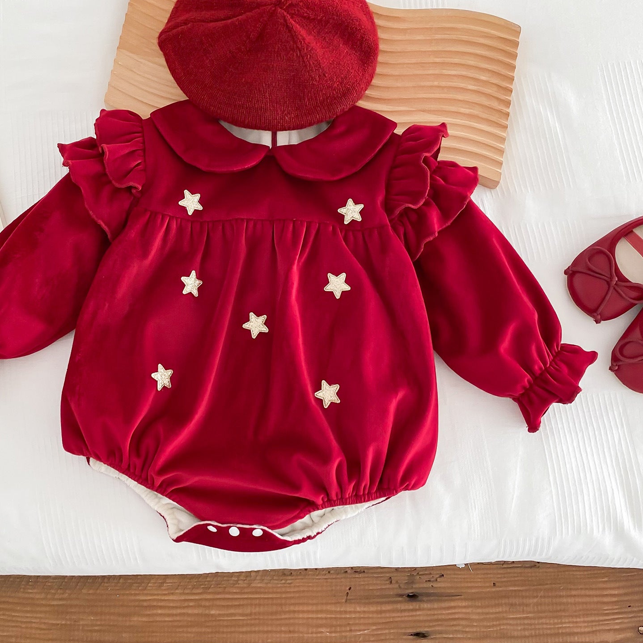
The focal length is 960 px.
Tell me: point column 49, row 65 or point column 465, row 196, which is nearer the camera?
point column 465, row 196
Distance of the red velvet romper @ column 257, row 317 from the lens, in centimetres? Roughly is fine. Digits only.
82
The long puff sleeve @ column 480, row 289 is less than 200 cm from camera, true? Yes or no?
Yes
